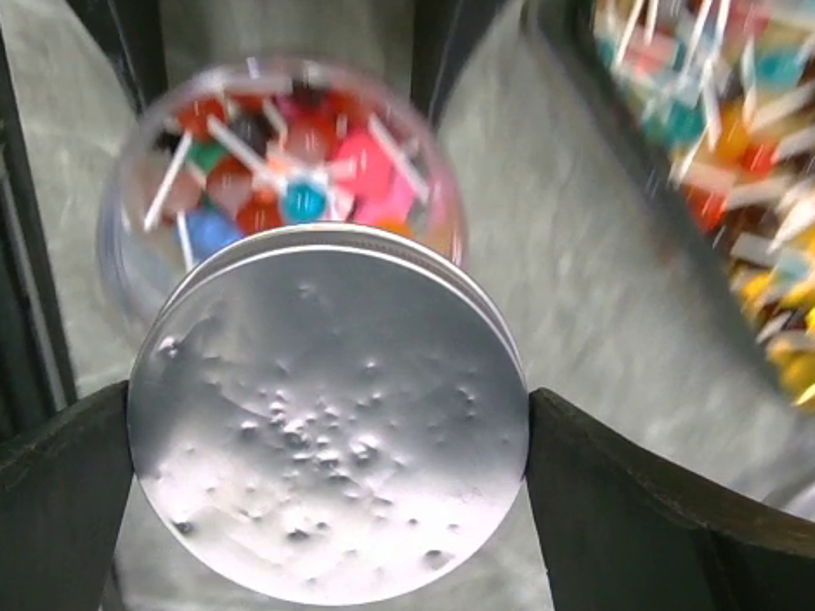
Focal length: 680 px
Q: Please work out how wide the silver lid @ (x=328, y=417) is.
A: Approx. 0.080 meters.
